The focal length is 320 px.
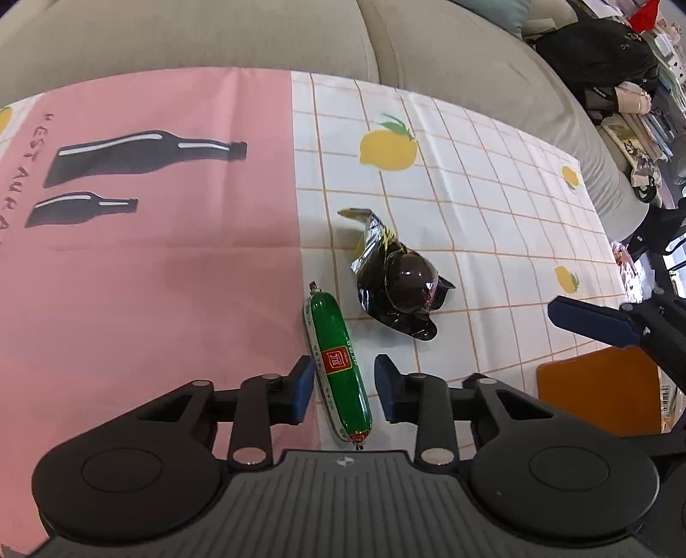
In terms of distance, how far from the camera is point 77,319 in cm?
14.2

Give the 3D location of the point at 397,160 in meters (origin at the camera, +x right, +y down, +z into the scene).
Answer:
(0.046, -0.111, 0.262)

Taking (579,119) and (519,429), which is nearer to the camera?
(519,429)

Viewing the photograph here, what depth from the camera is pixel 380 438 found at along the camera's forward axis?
0.177 meters

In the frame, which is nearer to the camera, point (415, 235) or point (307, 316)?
point (307, 316)

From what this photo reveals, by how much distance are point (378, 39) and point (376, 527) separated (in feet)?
1.735

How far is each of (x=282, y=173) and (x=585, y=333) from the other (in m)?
0.223

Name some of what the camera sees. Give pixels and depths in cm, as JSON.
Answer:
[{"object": "orange box", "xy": [600, 386], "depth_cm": 16.5}, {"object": "tablecloth", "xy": [493, 215], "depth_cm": 27.7}, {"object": "dark foil-wrapped snack", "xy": [399, 279], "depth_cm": 18.4}, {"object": "green sausage stick", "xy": [339, 365], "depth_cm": 16.4}]

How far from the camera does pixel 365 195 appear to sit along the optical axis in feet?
0.773

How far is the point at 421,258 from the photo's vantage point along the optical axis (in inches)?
7.75

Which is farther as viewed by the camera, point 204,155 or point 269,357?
point 204,155

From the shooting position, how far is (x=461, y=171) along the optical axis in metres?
0.285

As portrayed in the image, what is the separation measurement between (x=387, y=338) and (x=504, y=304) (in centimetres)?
11.5

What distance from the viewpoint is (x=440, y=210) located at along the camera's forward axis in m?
0.255

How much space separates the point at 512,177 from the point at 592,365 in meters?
0.230

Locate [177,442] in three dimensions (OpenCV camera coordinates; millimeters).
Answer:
(-38, 35, 59)

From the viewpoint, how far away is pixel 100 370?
13.9cm

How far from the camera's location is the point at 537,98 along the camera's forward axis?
17.68 inches
